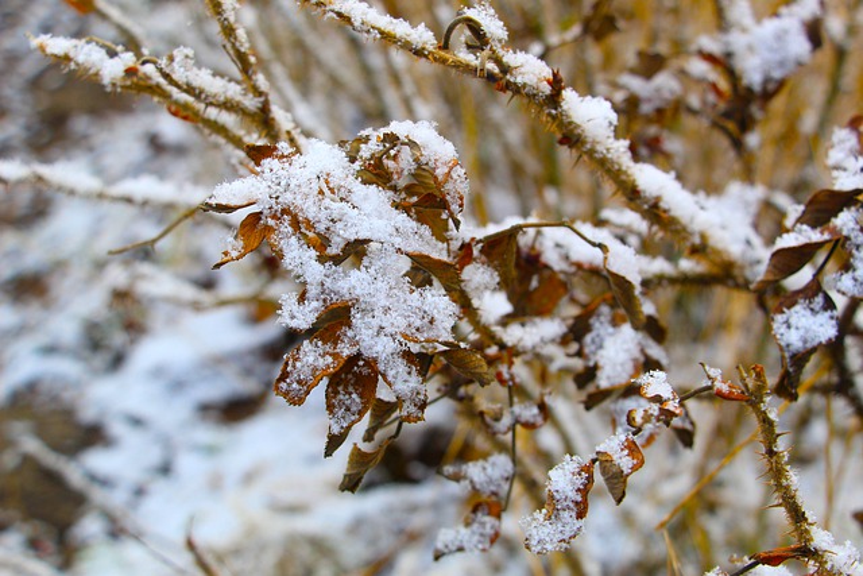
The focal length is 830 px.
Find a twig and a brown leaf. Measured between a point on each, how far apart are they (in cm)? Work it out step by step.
Twig: at (157, 236), depth ≈ 23.8 cm
Brown leaf: at (801, 355), depth ≈ 21.6 cm
Difference across the image ≈ 17.9 cm
Depth difference = 23.8 - 21.6 = 2.2 cm
Straight-line distance = sqrt(difference across the image^2 + depth difference^2) = sqrt(17.9^2 + 2.2^2) = 18.0 cm
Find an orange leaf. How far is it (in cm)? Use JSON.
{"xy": [348, 399], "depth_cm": 18.7}
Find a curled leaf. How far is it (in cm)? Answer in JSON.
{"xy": [801, 332], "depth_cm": 21.7}
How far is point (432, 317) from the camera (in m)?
0.189
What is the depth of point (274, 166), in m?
0.190
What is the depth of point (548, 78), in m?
0.210
